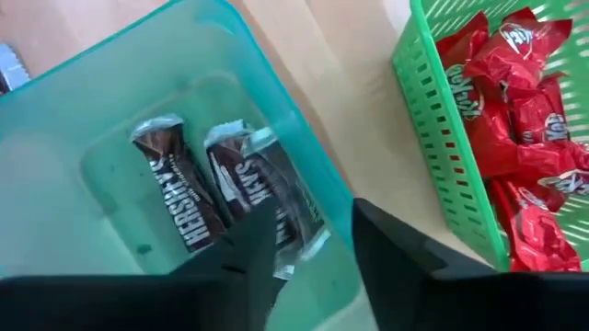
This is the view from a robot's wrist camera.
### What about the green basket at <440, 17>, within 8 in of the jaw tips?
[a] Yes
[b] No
[a]

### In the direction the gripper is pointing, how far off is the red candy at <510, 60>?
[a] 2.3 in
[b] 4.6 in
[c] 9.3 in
[a]

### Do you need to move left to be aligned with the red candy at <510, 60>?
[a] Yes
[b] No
[b]

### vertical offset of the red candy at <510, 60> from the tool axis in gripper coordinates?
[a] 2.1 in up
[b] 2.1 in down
[a]

